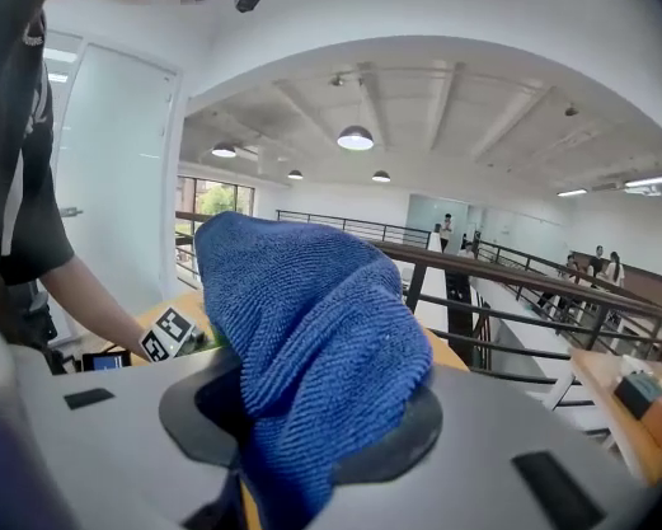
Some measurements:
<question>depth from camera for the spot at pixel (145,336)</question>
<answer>About 0.22 meters</answer>
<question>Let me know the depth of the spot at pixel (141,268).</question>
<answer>About 1.24 meters</answer>
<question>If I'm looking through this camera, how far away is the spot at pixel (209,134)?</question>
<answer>About 3.45 meters</answer>
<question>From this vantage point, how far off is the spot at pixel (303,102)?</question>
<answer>About 3.21 meters</answer>
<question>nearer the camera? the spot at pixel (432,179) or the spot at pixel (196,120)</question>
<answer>The spot at pixel (196,120)</answer>
